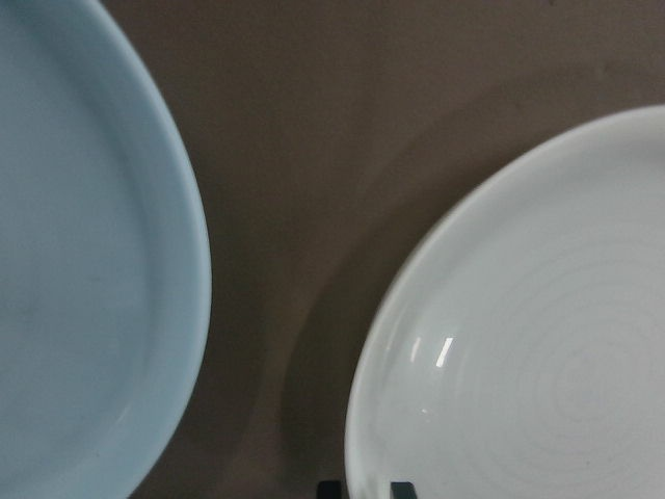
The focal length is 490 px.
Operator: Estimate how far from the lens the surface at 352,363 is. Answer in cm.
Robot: I'd say 15.2 centimetres.
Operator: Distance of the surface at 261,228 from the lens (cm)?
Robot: 13.5 centimetres or so.
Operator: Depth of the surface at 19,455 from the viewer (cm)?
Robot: 13.1 centimetres from the camera.
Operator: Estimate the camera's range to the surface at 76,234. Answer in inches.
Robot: Around 4.8 inches.
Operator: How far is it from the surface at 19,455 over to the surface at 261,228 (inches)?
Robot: It comes to 3.5 inches.
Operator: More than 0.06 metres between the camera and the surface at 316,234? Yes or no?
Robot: yes
